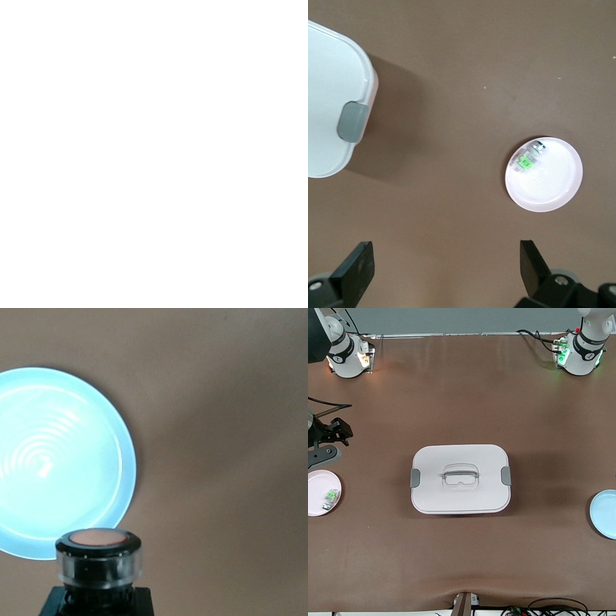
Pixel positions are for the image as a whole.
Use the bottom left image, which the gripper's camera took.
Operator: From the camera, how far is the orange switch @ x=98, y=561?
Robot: 125 mm
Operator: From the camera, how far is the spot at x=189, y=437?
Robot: 344 mm
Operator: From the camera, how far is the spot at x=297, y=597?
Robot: 387 mm
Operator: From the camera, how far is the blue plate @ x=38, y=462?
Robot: 329 mm
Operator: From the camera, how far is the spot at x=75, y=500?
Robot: 339 mm
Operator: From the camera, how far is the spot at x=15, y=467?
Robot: 327 mm
